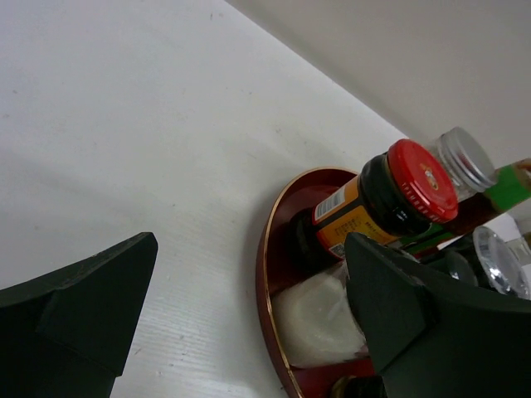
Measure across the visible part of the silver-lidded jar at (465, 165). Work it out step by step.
Real span ~ 5.6 cm
Edges: (446, 132), (481, 192)
Span in the image = sqrt((481 - 446)**2 + (192 - 132)**2) = 69 px
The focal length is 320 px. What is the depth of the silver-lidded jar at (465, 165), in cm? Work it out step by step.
Distance = focal length * real span / span in the image = 320 * 5.6 / 69 = 26.0 cm
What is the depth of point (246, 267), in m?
0.273
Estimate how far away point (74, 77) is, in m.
0.267
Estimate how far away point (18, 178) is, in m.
0.207
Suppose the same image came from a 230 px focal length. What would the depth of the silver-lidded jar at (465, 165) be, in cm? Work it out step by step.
Distance = focal length * real span / span in the image = 230 * 5.6 / 69 = 18.7 cm
